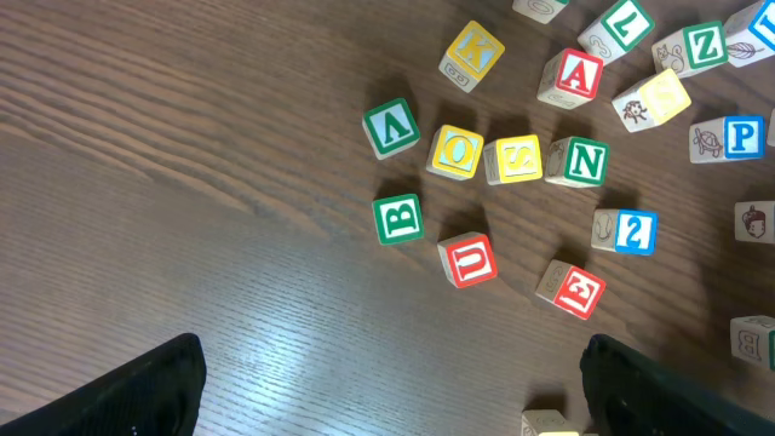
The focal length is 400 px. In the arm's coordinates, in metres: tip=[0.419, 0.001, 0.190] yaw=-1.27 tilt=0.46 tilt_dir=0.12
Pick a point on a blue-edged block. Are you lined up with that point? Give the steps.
Blue-edged block: at (744, 127)
Spot straight below the gripper: (364, 262)
Error right in the picture ≈ 0.266 m
Error up in the picture ≈ 0.101 m
Picture right, in the arm's axes = (cos(yaw), sin(yaw)) = (cos(-1.27), sin(-1.27)) = (0.296, -0.955)
Picture up, in the arm's axes = (-sin(yaw), cos(yaw)) = (0.955, 0.296)
Move = error right × picture right + error up × picture up = 0.266 × (0.296, -0.955) + 0.101 × (0.955, 0.296) = (0.175, -0.224) m
Goal = tip + move = (0.419, 0.001) + (0.175, -0.224) = (0.594, -0.223) m
Distance to move = √(0.175² + (-0.224)²) = 0.284 m
Lined up (within 0.02 m)? 0.284 ≥ 0.02, so no
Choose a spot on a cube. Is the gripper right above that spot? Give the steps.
Cube: at (475, 52)
Spot straight below the gripper: (364, 262)
Error right in the picture ≈ 0.071 m
Error up in the picture ≈ 0.144 m
Picture right, in the arm's axes = (cos(yaw), sin(yaw)) = (cos(-1.27), sin(-1.27)) = (0.296, -0.955)
Picture up, in the arm's axes = (-sin(yaw), cos(yaw)) = (0.955, 0.296)
Move = error right × picture right + error up × picture up = 0.071 × (0.296, -0.955) + 0.144 × (0.955, 0.296) = (0.159, -0.025) m
Goal = tip + move = (0.419, 0.001) + (0.159, -0.025) = (0.578, -0.024) m
Distance to move = √(0.159² + (-0.025)²) = 0.161 m
Lined up (within 0.02 m)? 0.161 ≥ 0.02, so no
